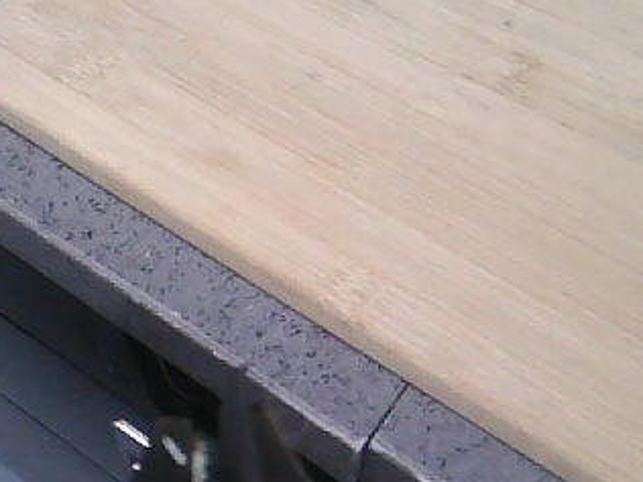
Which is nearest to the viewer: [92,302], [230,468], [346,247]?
[230,468]

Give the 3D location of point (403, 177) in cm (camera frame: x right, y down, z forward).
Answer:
(2.8, -2.2, 35.3)

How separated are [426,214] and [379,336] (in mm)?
49

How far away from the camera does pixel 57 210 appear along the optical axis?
0.36 metres

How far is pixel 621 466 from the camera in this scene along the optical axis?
0.30m

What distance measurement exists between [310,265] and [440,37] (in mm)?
112

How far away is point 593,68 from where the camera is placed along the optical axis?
0.38 metres

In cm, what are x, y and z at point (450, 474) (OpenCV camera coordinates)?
(3.9, 7.2, 31.7)

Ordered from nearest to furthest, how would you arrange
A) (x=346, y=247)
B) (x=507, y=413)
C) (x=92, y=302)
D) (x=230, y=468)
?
(x=230, y=468) < (x=507, y=413) < (x=346, y=247) < (x=92, y=302)

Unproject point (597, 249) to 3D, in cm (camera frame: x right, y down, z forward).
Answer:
(8.9, 0.2, 34.2)

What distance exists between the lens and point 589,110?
37.3 centimetres

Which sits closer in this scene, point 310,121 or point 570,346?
point 570,346

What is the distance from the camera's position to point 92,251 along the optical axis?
0.35 meters

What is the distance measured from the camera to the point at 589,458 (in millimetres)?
306

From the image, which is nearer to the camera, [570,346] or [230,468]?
[230,468]

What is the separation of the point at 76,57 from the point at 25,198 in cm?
5.8

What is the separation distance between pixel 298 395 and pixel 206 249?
0.06m

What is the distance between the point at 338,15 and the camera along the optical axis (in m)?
0.39

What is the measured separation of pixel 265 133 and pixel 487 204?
0.265 ft

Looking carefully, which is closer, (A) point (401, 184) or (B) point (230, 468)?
(B) point (230, 468)

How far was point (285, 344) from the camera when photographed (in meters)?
0.34

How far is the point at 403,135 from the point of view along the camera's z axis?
1.189 feet
